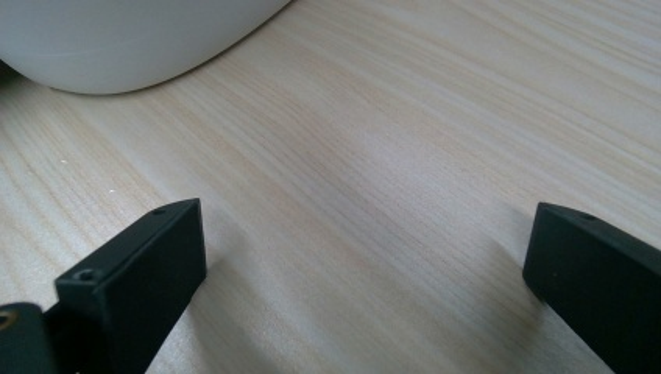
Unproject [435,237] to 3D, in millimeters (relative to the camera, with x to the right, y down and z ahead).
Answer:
(32, 15, 102)

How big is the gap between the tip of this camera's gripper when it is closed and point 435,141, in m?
0.04

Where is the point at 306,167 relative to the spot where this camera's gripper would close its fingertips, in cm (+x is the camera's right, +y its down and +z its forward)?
(-1.7, -1.3, 0.1)

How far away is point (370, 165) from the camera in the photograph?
4.47 inches

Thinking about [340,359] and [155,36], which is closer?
[340,359]

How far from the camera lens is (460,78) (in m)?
0.13

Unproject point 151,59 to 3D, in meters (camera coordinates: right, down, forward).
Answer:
(-0.061, -0.044, 0.116)

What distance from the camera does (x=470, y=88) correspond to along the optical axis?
0.423 feet

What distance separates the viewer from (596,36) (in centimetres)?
14.2

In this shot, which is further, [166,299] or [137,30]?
[137,30]

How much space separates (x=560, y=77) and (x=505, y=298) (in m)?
0.09

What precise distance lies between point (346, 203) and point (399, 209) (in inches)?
0.66

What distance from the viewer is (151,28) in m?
0.11

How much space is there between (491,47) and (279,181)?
104mm

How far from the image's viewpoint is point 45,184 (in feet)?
0.36

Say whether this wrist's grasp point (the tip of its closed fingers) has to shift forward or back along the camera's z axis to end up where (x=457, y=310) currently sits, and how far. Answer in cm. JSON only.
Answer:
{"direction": "back", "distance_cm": 2.0}

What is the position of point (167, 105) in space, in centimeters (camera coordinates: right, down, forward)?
(-6.0, -3.0, 12.6)

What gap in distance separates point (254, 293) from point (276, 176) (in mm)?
37

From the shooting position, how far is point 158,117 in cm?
12.3

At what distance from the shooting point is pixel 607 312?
0.212 feet

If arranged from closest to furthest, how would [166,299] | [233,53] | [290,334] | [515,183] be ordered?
[166,299]
[290,334]
[515,183]
[233,53]

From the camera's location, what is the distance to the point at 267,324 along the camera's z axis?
0.09 metres

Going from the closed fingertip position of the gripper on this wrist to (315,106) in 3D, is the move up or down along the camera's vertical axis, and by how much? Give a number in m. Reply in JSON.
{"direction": "up", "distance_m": 0.036}

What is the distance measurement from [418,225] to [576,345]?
5.1 cm

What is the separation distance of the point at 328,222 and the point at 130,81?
0.282ft

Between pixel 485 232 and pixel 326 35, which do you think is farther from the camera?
pixel 326 35

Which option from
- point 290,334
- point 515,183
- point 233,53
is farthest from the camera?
point 233,53
